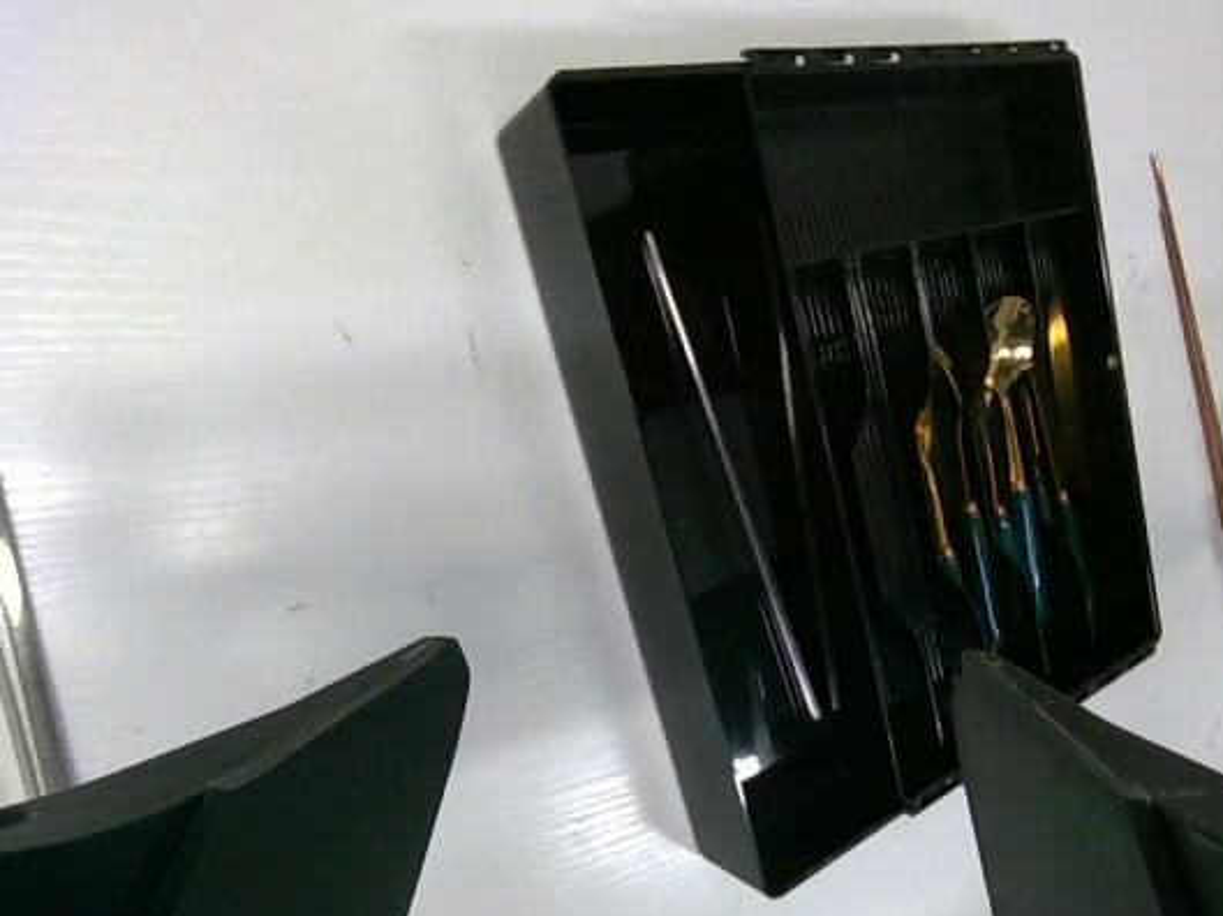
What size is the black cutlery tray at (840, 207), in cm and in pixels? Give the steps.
True size ≈ 32.5 cm
Opposite edges: (782, 52), (894, 816)
Apparent size = √((894 - 782)² + (816 - 52)²) = 772 px
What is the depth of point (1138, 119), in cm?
57.0
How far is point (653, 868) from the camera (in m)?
0.398
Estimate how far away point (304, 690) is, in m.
0.315
